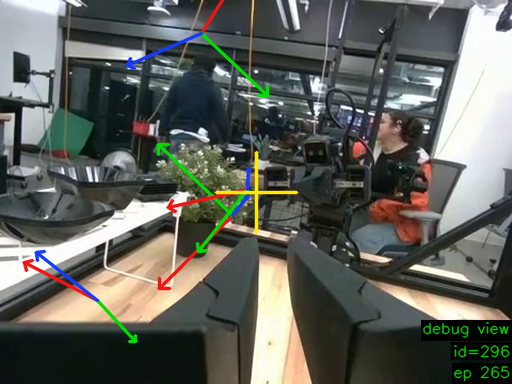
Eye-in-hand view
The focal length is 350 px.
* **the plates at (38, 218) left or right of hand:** left
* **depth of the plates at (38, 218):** 29 cm
